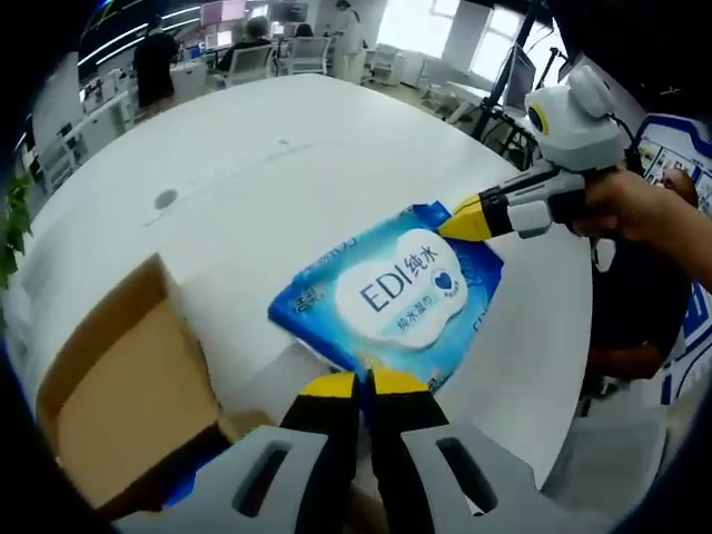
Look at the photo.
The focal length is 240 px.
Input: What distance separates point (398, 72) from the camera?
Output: Its depth is about 133.4 inches.
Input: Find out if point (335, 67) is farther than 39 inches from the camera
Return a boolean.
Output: true
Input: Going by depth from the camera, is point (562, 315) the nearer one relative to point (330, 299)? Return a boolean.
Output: false
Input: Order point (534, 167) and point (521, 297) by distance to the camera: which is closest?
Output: Point (534, 167) is in front.
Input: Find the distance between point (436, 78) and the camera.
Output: About 126.8 inches.
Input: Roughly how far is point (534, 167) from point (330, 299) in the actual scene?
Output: ~8.3 inches
